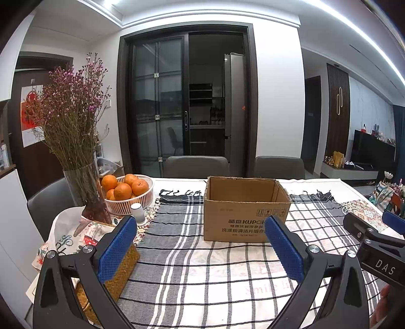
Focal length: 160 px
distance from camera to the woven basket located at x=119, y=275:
10.0 inches
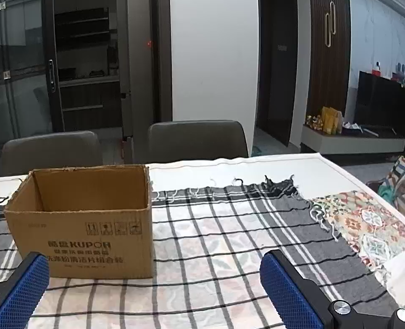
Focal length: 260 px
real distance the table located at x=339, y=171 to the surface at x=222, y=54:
41.6 inches
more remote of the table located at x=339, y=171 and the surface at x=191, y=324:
the table located at x=339, y=171
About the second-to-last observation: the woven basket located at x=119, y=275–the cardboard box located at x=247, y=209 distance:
13.7 inches
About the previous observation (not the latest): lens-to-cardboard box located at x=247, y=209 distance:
14.5 inches
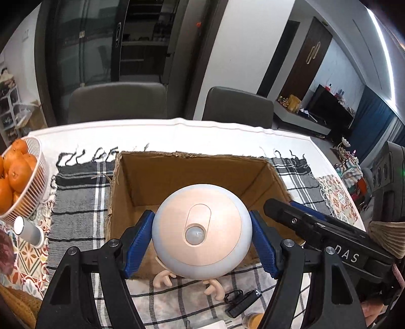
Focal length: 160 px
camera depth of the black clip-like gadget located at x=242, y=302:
7.5 inches
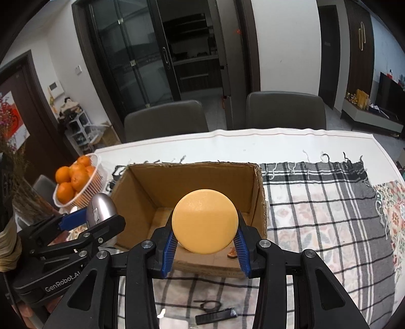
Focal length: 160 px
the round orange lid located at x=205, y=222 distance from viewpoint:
3.5 inches
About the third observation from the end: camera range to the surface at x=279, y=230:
21.8 inches
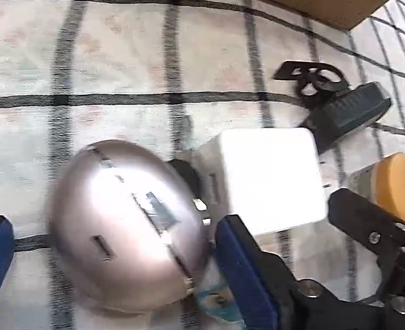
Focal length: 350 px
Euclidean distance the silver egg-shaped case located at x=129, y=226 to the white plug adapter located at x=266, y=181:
2.5 inches
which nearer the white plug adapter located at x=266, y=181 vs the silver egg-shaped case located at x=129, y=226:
the silver egg-shaped case
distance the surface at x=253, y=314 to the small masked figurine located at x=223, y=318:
1.7 inches
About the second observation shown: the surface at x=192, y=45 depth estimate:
58.2 inches
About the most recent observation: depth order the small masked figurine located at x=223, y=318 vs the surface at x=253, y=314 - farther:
the small masked figurine located at x=223, y=318
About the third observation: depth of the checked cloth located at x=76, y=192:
10.4 inches
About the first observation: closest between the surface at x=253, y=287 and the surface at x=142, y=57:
the surface at x=253, y=287
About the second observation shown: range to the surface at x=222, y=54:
61.3 inches
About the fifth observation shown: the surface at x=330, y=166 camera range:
7.7 inches
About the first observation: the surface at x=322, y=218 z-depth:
18.2 inches
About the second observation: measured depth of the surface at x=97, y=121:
131.0 inches
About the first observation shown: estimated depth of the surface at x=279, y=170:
34.5 inches
